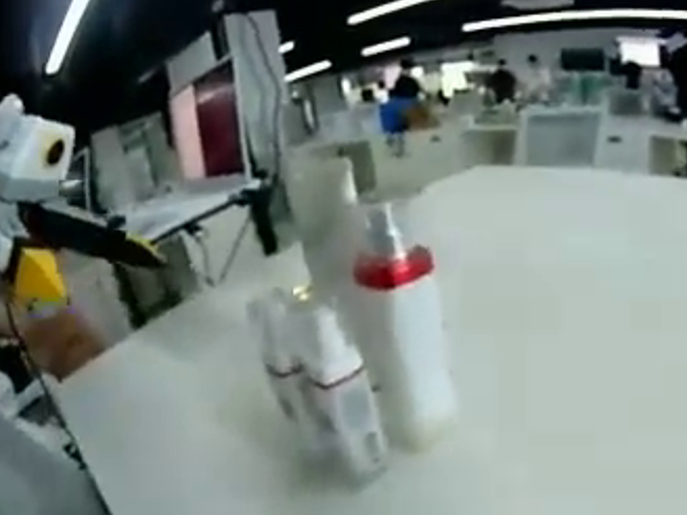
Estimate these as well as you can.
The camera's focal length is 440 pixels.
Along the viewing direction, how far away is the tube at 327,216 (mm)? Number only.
261

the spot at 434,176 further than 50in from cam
Yep.

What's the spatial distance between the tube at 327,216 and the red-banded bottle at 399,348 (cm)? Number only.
8.7

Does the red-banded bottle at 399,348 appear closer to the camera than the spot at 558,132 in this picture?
Yep.

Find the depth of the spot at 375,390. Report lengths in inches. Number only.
10.2

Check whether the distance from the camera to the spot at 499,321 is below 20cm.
Nope.

